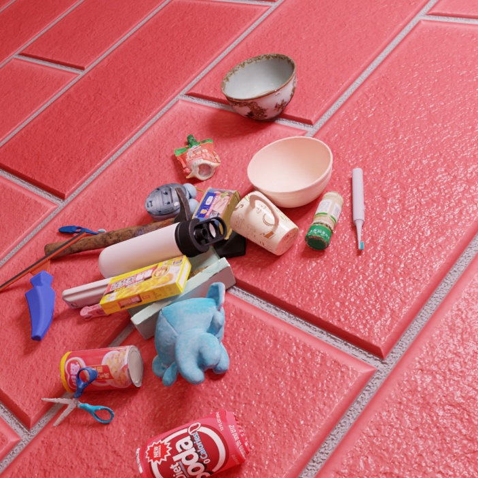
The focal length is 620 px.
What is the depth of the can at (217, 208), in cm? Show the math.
Edges: (209, 187), (226, 238)
Physical size ≈ 9.7 cm
Apparent size = √((226 - 209)² + (238 - 187)²) = 54 px
Depth = focal length · physical size / apparent size = 620 · 9.7 / 54 = 111.4 cm
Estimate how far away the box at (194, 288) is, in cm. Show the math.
Edges: (132, 322), (227, 261)
Physical size ≈ 19.3 cm
Apparent size = √((227 - 132)² + (322 - 261)²) = 113 px
Depth = focal length · physical size / apparent size = 620 · 19.3 / 113 = 105.9 cm
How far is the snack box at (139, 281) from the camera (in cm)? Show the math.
Edges: (101, 298), (189, 272)
Physical size ≈ 15.3 cm
Apparent size = √((189 - 101)² + (298 - 272)²) = 92 px
Depth = focal length · physical size / apparent size = 620 · 15.3 / 92 = 103.1 cm
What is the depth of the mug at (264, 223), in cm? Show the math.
Edges: (236, 205), (295, 240)
Physical size ≈ 11.6 cm
Apparent size = √((295 - 236)² + (240 - 205)²) = 69 px
Depth = focal length · physical size / apparent size = 620 · 11.6 / 69 = 104.2 cm
